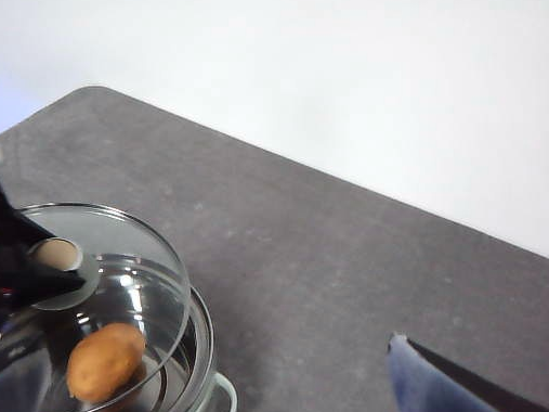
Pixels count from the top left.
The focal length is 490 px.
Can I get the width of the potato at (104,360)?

63 millimetres

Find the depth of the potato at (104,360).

505 millimetres

